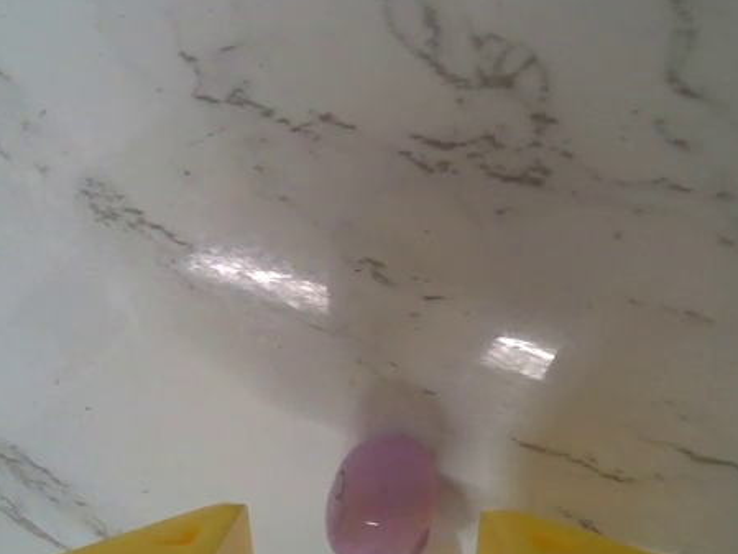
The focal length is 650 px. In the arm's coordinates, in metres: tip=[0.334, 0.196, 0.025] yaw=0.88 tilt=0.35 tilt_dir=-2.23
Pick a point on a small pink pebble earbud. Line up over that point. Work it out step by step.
Small pink pebble earbud: at (385, 487)
Where the gripper would land: (371, 526)
Offset right in the picture: about 0.001 m
Offset up in the picture: about 0.007 m
Picture right, in the arm's axes = (cos(yaw), sin(yaw)) = (cos(0.88), sin(0.88)) = (0.637, 0.771)
Picture up, in the arm's axes = (-sin(yaw), cos(yaw)) = (-0.771, 0.637)
Move = offset right * picture right + offset up * picture up = 0.001 * (0.637, 0.771) + 0.007 * (-0.771, 0.637) = (-0.005, 0.005) m
Goal = tip + move = (0.334, 0.196) + (-0.005, 0.005) = (0.329, 0.201) m
Distance to move = sqrt((-0.005)^2 + 0.005^2) = 0.007 m
Lined up to begin with (within 0.02 m)? 0.007 < 0.02, so yes
